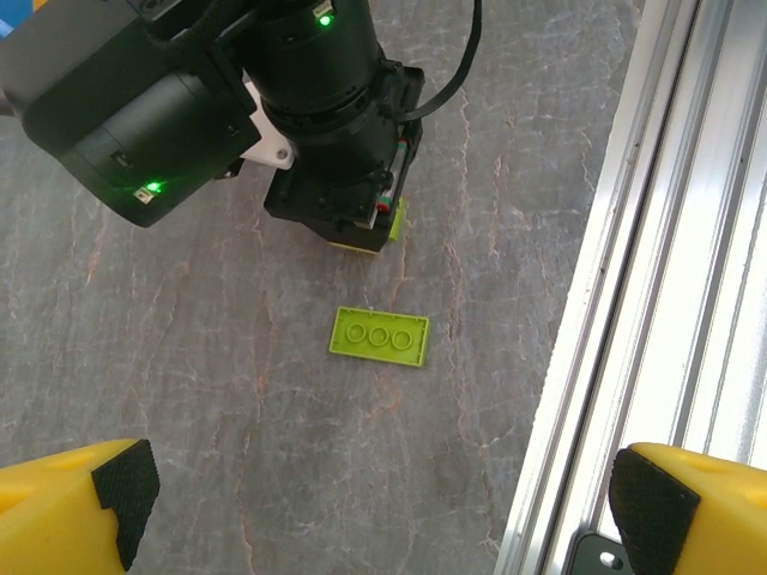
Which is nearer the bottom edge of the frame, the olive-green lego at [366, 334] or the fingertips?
The fingertips.
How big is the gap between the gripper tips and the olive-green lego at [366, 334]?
Approximately 230 millimetres.
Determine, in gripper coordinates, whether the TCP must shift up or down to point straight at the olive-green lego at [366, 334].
Down.
